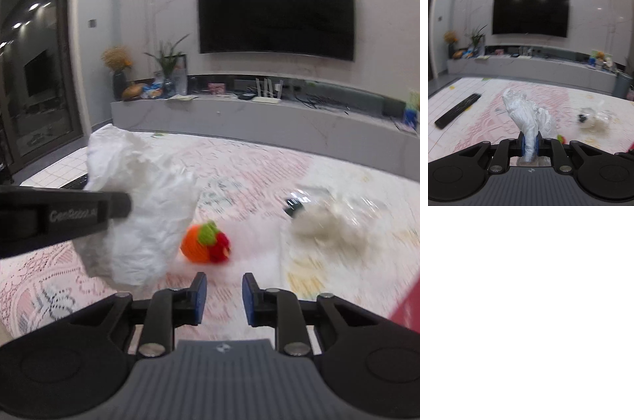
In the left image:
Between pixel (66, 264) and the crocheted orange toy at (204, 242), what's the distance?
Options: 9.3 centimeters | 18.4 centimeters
18.4 centimeters
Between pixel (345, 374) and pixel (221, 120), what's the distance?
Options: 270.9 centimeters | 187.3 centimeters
187.3 centimeters
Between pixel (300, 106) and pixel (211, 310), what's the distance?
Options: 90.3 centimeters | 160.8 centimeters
160.8 centimeters
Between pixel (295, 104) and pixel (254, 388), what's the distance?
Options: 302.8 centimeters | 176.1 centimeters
176.1 centimeters
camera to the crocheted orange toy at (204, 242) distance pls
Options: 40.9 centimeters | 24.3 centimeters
24.3 centimeters
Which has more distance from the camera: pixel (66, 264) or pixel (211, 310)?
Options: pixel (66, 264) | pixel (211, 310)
pixel (66, 264)
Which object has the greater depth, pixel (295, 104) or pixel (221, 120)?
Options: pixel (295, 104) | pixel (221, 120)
pixel (221, 120)
